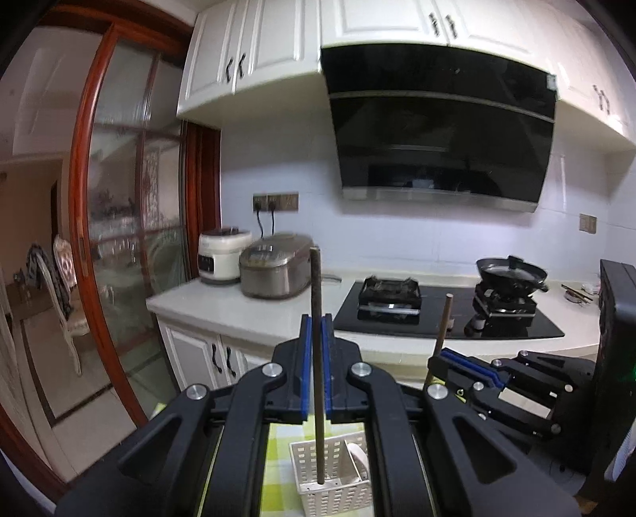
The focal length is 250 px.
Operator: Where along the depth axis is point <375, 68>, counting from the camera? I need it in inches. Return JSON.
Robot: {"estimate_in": 24.0}
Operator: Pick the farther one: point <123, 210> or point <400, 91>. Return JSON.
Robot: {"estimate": "point <123, 210>"}
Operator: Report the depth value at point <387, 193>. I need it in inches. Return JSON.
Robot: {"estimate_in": 37.4}
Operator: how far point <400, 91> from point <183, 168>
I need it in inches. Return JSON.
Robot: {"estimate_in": 45.0}
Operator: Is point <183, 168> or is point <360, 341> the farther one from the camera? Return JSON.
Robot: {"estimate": "point <183, 168>"}
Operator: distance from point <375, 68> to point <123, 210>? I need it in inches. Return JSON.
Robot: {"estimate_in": 45.6}
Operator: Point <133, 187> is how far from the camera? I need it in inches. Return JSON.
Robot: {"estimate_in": 34.1}
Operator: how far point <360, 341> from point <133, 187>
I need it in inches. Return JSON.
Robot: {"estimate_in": 44.9}
